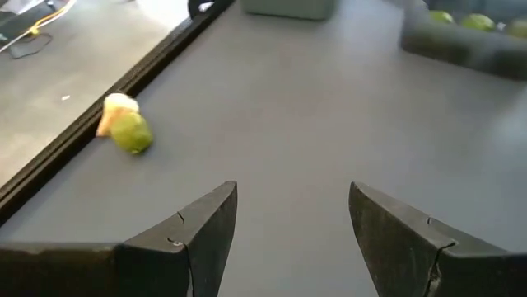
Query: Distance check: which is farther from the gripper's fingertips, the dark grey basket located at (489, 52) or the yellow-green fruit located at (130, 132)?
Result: The dark grey basket
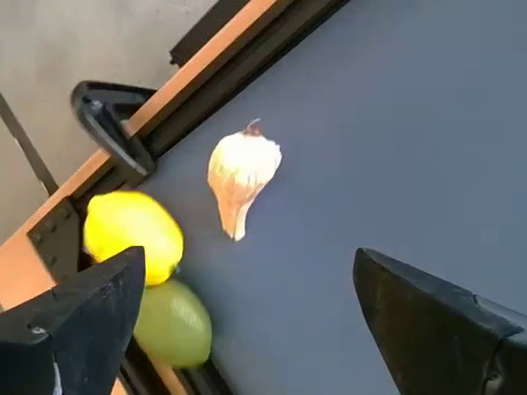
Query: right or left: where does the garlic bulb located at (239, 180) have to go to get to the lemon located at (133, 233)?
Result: Left
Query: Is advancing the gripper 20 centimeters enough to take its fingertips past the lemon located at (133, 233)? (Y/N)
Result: Y
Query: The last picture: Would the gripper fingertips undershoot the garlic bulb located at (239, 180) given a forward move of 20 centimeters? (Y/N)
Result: N
